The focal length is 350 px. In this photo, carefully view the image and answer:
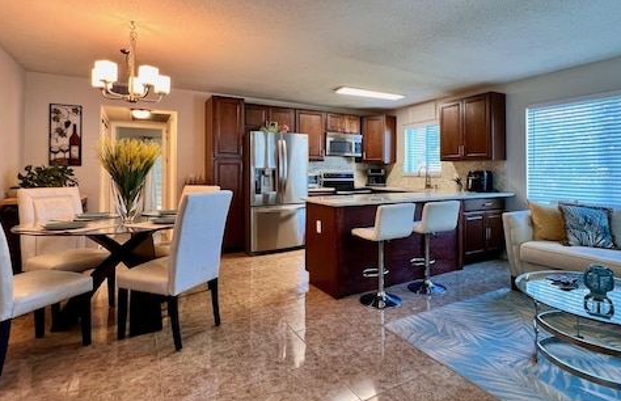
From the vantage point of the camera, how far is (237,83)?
4.78 meters

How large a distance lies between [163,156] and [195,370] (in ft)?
19.4

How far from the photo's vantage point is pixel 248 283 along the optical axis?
3.77 metres

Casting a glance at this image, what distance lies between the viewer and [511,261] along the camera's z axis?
3.40 m

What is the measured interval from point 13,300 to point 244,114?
384 cm

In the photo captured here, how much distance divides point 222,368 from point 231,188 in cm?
346

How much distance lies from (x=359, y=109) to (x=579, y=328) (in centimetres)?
503

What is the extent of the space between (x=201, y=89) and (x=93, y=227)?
10.7 feet

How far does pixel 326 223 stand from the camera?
338 centimetres

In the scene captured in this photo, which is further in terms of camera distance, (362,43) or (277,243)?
(277,243)

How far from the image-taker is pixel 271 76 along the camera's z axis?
14.4 ft

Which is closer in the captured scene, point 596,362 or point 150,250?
point 596,362

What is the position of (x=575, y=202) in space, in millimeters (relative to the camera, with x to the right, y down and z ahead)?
(2808, 21, 3419)

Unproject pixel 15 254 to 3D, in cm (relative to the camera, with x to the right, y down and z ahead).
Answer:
(-279, 52, 355)

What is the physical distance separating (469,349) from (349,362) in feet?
2.70

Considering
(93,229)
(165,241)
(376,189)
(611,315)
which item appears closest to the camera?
(611,315)

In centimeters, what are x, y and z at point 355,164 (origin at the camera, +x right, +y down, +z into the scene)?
(90, -69, 665)

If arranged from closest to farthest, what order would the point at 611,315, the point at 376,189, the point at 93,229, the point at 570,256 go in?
the point at 611,315 → the point at 93,229 → the point at 570,256 → the point at 376,189

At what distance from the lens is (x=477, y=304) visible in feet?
9.68

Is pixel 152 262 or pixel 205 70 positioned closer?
pixel 152 262

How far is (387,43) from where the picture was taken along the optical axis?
3193mm

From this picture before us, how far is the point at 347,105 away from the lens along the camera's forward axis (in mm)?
6130

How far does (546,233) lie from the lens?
3306 mm
